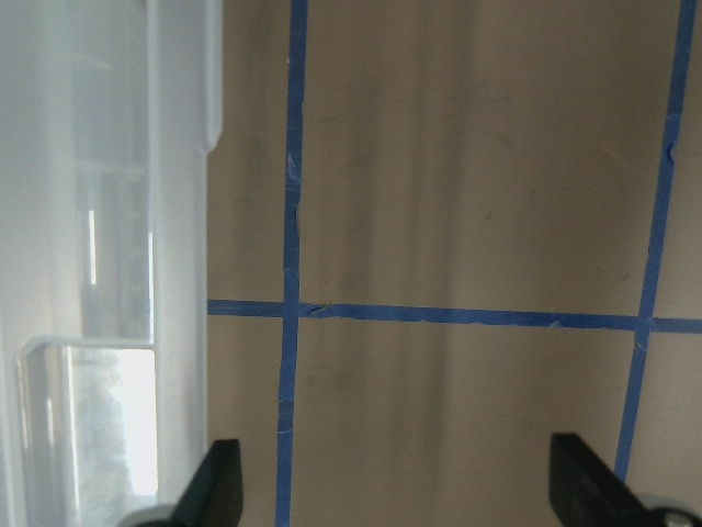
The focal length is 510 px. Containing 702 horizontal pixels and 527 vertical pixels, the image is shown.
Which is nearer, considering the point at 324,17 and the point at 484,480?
the point at 324,17

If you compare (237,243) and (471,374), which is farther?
(471,374)

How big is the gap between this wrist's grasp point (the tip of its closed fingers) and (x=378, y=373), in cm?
17.7

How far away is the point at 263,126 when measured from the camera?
306mm

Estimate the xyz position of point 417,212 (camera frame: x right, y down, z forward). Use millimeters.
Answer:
(40, -32, 319)

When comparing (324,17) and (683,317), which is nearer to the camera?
(324,17)

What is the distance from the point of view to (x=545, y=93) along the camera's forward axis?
0.311m

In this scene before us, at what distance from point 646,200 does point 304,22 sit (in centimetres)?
23.9

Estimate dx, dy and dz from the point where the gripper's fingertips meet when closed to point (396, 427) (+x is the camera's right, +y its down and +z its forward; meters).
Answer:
(0.017, 0.053, 0.183)

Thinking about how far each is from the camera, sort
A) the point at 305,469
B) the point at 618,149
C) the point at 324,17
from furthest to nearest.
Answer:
the point at 305,469 > the point at 618,149 > the point at 324,17

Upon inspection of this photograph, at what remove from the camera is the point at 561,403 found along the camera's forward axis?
1.136 feet

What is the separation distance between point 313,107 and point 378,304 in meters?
0.129

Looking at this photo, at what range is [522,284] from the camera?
0.331 meters

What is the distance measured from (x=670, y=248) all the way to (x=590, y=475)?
26.7 cm

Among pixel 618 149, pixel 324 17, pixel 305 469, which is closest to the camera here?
pixel 324 17

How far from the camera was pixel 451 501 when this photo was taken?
1.164 feet

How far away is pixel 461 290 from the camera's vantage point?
329 mm

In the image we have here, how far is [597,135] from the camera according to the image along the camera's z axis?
31.6 cm

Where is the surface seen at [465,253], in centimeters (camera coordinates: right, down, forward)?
(7.2, -0.7, 32.5)

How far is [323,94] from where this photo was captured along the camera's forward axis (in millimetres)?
304

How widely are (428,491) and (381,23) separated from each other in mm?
305

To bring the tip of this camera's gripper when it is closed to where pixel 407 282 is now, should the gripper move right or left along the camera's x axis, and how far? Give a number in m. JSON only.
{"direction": "right", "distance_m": 0.023}

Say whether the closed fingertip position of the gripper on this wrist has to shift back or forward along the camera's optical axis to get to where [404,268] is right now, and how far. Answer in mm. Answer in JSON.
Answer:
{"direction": "forward", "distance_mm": 165}

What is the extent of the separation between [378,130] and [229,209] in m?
0.103

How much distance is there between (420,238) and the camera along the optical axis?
32.2 centimetres

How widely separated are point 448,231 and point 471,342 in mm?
75

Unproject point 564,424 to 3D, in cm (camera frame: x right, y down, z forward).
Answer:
(14.5, 11.0, 34.9)
